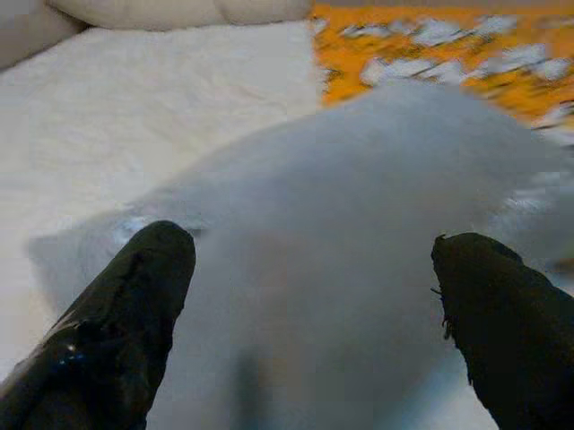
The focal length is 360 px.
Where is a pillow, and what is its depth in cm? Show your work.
Pixel: (146, 15)
Edge pixels: (70, 15), (306, 15)
Size in the image = 306 - 70 = 236 px
Actual size ≈ 66.4 cm
Distance from the camera = focal length · actual size / size in the image = 360 · 66.4 / 236 = 101.3 cm
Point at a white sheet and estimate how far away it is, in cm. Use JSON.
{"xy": [112, 111], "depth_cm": 62.9}
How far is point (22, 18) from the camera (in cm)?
86.7
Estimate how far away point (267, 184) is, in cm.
20.5
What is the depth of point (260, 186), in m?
0.205
